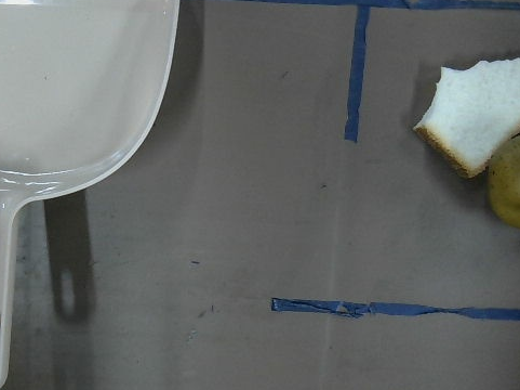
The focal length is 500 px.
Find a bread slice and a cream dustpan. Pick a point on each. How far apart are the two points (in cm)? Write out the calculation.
Bread slice: pixel (484, 103), depth ≈ 37.3 cm
Cream dustpan: pixel (9, 86), depth ≈ 38.2 cm
Difference in the image plane ≈ 36.0 cm
Depth difference = 38.2 − 37.3 = 0.9 cm
Total distance = √(difference in the image plane² + depth difference²) = √(36.0² + 0.9²) = 36.0 cm
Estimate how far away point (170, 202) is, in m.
0.399
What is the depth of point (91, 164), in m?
0.393
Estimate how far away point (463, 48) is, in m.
0.381
